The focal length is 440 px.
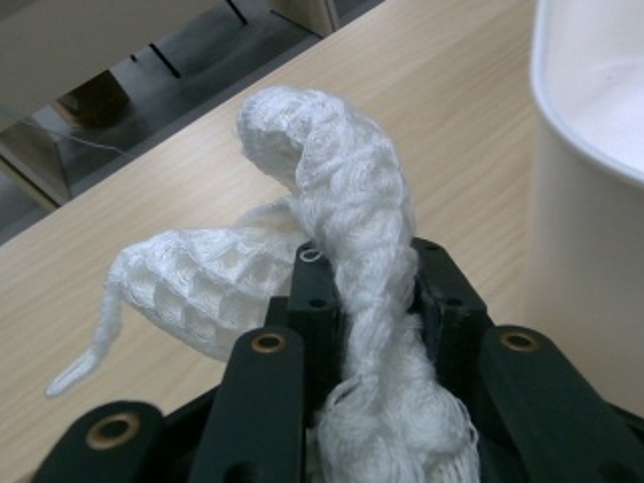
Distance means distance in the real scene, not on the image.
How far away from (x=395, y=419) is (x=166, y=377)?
0.693 ft

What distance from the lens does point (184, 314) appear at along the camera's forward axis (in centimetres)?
11.6

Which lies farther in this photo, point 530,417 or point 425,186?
point 425,186

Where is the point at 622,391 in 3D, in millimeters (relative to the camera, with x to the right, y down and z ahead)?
(126, 63, 178)

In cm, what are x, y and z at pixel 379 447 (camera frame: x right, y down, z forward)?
(0.9, 3.2, 6.8)

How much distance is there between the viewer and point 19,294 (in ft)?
1.098

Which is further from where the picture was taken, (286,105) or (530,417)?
(286,105)

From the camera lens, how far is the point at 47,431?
253mm

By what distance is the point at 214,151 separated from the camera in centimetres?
37.0

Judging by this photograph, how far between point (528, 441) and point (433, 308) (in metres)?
0.030

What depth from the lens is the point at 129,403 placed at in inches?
2.45

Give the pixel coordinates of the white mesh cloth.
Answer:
(349, 232)

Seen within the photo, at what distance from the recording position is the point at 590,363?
18.8 centimetres

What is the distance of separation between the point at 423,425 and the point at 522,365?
0.018 m

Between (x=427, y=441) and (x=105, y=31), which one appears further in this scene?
(x=105, y=31)

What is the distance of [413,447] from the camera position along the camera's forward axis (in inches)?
2.68

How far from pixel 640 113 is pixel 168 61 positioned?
6.381ft

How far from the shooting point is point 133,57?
2078 mm
